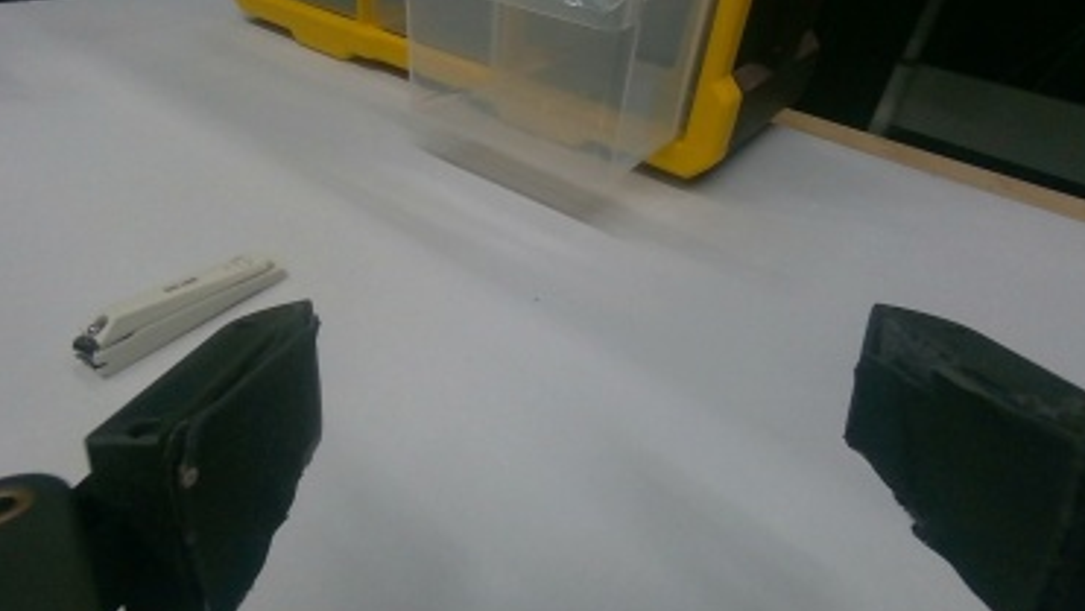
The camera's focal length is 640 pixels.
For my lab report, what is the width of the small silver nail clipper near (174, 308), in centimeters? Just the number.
1.5
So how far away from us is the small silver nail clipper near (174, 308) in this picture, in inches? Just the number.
8.2
